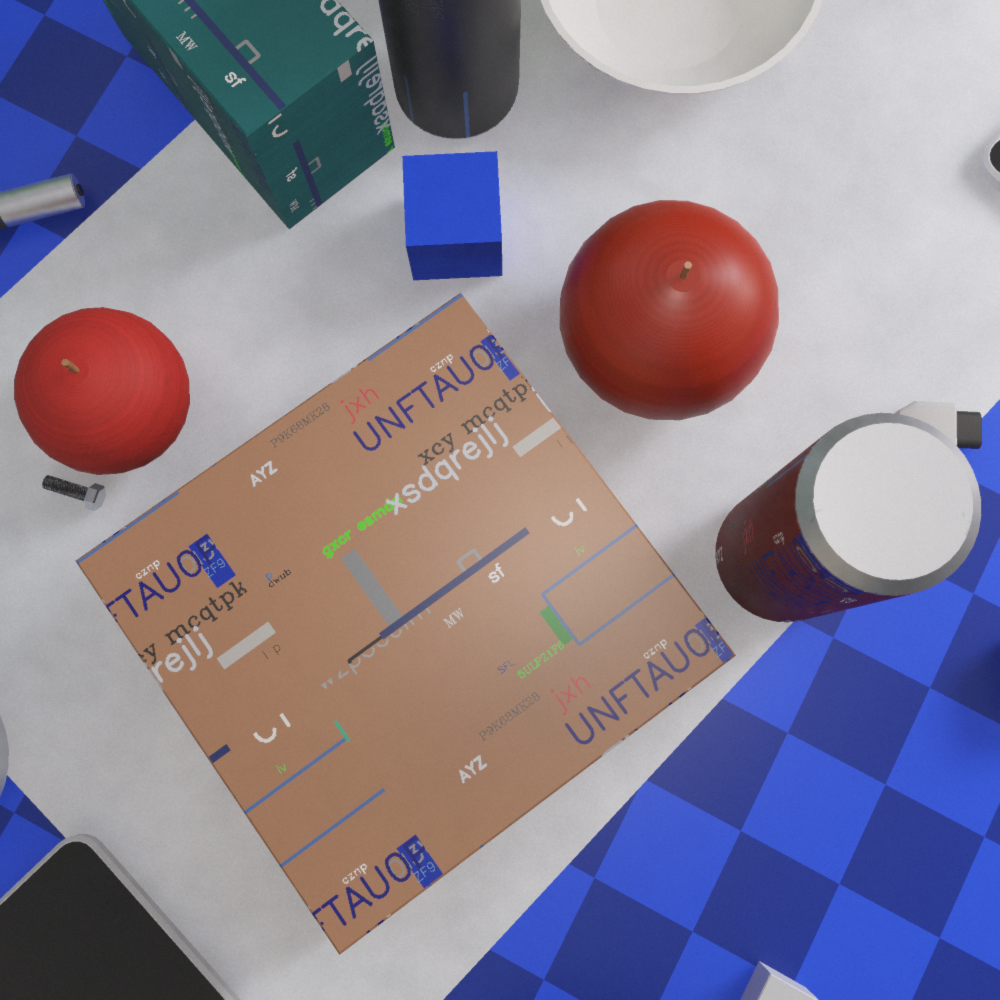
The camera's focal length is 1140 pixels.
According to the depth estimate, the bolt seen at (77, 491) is 45.2cm from the camera.
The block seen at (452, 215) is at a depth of 43.9cm.
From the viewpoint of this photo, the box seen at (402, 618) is 39.3cm away.
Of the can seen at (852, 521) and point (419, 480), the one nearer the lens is the can seen at (852, 521).
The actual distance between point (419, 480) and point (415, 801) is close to 11.0cm.
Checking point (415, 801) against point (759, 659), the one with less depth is point (415, 801).
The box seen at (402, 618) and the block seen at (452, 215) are 15.8cm apart.
